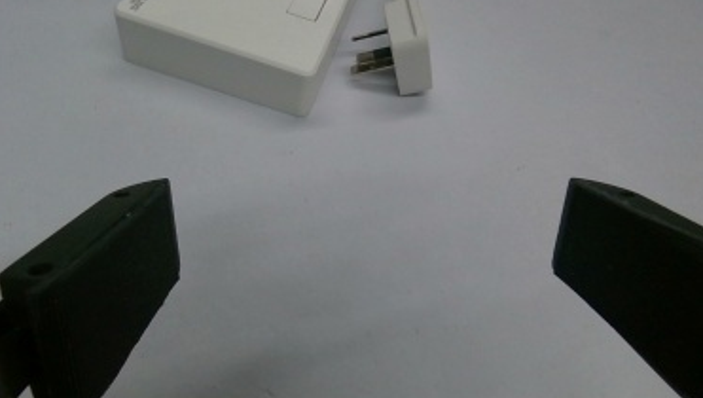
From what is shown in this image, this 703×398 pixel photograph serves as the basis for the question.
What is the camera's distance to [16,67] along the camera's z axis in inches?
6.35

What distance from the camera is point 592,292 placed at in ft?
0.290

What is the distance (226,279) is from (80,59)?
11.9 centimetres

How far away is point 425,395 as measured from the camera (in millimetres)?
130

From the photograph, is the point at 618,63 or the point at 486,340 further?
the point at 618,63

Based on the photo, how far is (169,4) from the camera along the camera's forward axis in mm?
166

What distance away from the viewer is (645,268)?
7.7cm

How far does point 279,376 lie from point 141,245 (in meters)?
0.067

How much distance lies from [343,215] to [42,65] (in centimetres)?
14.0

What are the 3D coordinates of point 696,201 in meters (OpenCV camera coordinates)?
(0.170, 0.001, 0.206)

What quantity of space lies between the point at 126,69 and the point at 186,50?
32mm

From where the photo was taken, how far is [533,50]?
0.248m

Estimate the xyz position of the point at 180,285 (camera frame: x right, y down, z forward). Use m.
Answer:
(-0.055, 0.028, 0.131)

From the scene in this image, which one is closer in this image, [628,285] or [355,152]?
[628,285]

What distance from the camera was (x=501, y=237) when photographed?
168 mm

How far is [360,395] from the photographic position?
0.126 meters

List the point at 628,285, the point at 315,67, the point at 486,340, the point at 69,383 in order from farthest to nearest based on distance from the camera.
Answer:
the point at 315,67 → the point at 486,340 → the point at 628,285 → the point at 69,383

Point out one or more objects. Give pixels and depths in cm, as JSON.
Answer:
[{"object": "plug", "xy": [408, 55], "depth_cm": 17.8}]
